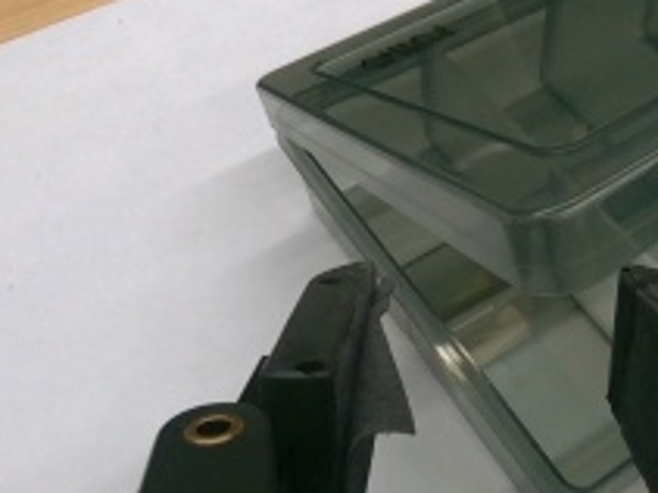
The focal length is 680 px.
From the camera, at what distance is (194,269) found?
0.718 feet

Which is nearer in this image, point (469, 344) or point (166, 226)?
point (469, 344)

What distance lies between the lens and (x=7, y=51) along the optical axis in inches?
11.75

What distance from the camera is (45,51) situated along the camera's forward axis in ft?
0.968

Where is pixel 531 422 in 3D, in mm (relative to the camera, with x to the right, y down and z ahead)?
(53, 46, 170)

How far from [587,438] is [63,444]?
0.458 ft

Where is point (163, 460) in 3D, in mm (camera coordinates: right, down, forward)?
(-16, 21, 68)

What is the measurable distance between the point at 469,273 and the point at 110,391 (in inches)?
4.22

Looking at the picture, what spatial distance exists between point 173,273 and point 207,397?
0.046m

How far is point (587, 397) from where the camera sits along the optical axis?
0.171 meters

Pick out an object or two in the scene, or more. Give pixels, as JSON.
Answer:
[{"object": "lid", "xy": [640, 85]}]

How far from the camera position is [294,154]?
0.192m

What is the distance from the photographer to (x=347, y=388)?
82 mm

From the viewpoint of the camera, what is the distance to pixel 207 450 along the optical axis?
6.9 cm

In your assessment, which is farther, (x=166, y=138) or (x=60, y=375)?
(x=166, y=138)

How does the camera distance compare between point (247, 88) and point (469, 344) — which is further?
point (247, 88)

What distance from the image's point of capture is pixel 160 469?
0.066 meters

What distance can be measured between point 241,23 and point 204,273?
0.121 meters
